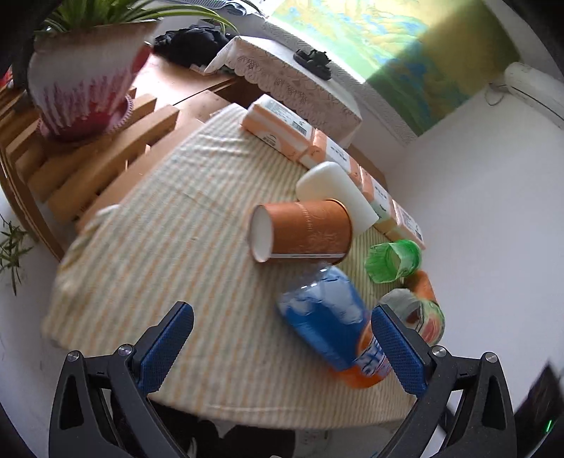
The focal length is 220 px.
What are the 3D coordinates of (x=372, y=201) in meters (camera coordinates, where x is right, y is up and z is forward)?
(0.159, 0.069, 0.363)

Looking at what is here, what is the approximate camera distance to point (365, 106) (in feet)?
4.366

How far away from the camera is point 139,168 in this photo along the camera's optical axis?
196mm

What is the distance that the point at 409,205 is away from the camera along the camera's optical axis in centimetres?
133.8

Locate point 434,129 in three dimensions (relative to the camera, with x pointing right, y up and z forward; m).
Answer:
(1.219, 0.893, 1.272)

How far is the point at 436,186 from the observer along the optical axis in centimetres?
117.0

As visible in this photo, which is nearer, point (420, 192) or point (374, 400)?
point (374, 400)

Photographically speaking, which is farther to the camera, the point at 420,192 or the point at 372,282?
the point at 420,192

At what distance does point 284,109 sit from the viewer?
0.318 meters

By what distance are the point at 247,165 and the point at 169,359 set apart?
0.810ft

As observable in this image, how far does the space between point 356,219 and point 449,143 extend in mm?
1644

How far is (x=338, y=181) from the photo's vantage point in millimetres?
248

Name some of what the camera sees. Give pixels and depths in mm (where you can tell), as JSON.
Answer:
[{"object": "orange paper cup", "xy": [307, 229], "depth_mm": 189}, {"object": "green cup", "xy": [393, 261], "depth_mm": 287}, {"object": "green-and-red printed cup", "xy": [420, 317], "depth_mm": 213}, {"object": "plant pot", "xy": [81, 81]}, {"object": "white cup", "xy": [335, 190], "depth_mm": 247}, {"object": "orange band", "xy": [365, 375]}]

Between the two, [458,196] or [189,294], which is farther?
[458,196]

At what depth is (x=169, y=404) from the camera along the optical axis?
108 millimetres

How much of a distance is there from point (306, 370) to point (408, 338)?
146mm

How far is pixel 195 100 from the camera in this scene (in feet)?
2.462

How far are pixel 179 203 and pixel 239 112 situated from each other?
0.741 ft
